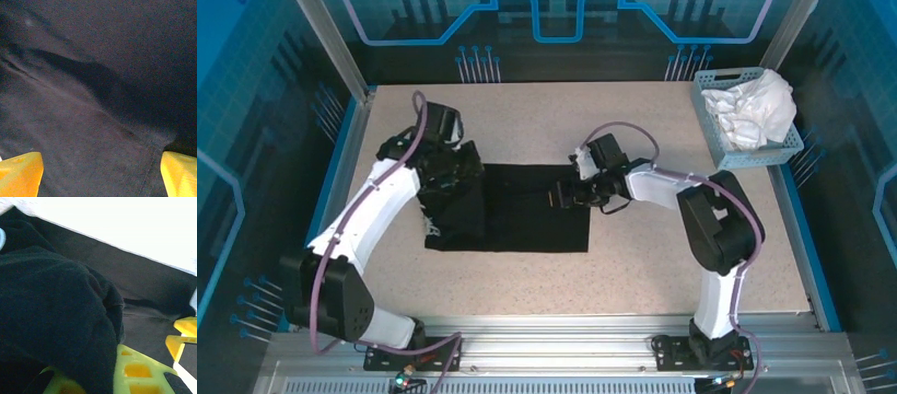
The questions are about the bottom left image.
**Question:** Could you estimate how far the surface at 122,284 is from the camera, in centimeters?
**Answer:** 29.0 centimeters

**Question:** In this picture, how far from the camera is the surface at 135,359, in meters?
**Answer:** 0.072 meters

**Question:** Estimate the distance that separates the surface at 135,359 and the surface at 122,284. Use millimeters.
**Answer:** 225 millimeters

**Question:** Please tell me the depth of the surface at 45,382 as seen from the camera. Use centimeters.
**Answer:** 5.8 centimeters

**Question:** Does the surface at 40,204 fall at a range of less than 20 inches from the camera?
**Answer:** Yes

